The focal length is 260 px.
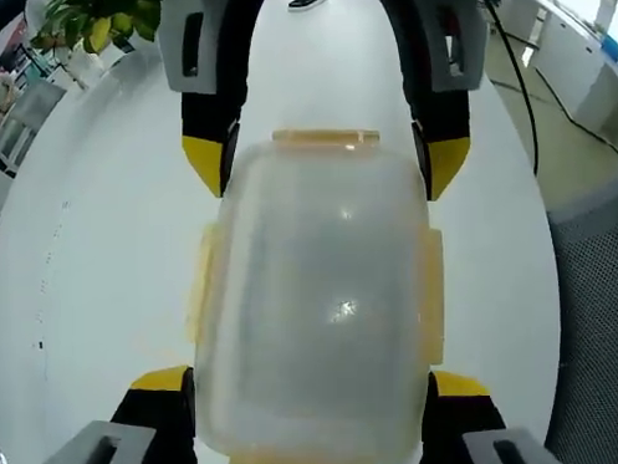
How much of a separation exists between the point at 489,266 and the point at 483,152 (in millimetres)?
120

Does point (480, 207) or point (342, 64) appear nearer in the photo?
point (480, 207)

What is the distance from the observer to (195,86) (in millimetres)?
84

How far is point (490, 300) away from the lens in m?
0.16

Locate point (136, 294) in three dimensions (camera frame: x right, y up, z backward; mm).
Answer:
(-160, -54, -200)

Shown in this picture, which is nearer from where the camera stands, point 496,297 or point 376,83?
point 496,297

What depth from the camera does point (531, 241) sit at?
17.5 centimetres

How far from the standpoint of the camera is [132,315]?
7.58 inches

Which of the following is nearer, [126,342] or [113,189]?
[126,342]

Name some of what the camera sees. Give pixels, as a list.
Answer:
- potted plant [106, 0]
- container [318, 305]
- white table [80, 266]

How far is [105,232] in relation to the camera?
23.4 cm

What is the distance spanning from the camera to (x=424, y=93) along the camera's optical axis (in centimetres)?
8.1

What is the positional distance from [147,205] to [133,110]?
8.81 inches

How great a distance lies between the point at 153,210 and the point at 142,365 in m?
0.15

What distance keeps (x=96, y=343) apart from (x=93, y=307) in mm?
39

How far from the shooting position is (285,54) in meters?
0.31

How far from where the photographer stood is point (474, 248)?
180 millimetres

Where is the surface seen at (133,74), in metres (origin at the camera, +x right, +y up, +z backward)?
(-0.374, 0.347, -0.395)
